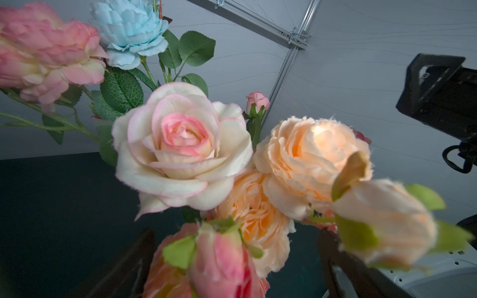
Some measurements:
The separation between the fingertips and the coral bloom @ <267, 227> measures 2.3 cm.
